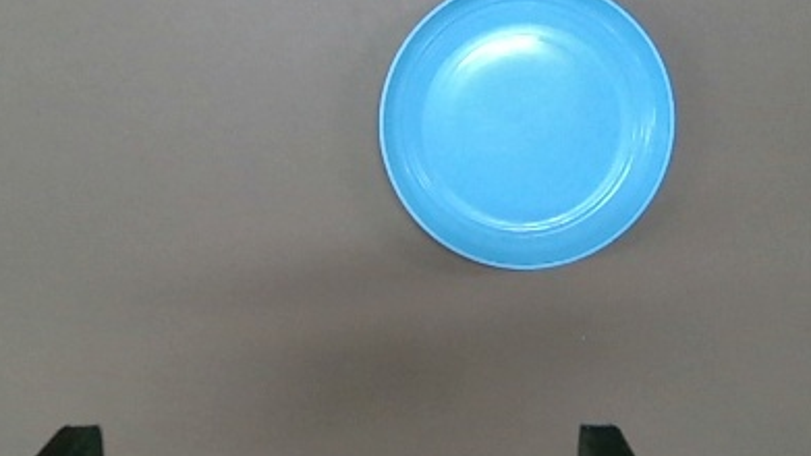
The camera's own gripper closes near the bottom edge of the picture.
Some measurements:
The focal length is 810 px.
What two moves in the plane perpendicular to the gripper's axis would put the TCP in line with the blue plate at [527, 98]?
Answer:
10.1 cm right, then 5.6 cm up
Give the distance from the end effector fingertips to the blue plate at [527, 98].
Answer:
Approx. 41.3 cm
